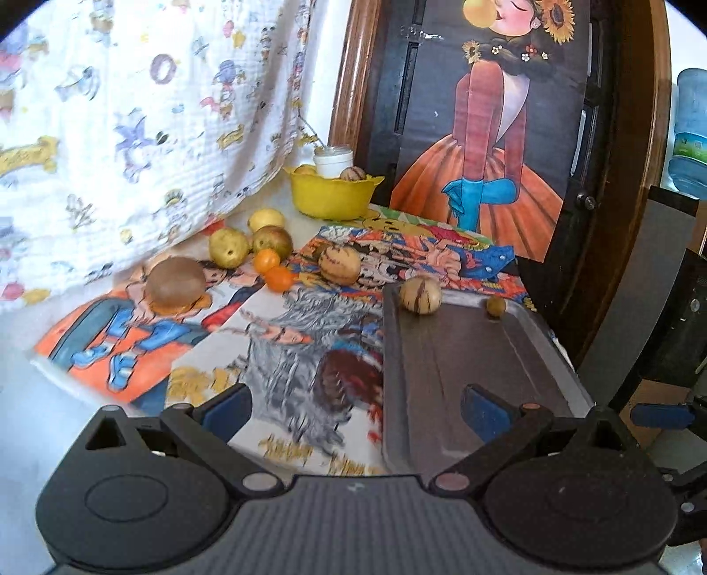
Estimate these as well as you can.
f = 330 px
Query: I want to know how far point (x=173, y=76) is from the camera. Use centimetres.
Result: 23.7
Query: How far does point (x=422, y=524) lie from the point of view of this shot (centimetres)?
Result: 4.7
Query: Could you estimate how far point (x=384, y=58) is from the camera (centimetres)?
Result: 80.6
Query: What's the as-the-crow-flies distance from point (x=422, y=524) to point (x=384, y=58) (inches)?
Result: 43.8
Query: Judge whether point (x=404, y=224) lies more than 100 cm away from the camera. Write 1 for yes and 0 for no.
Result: 0
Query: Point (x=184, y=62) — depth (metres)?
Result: 0.240
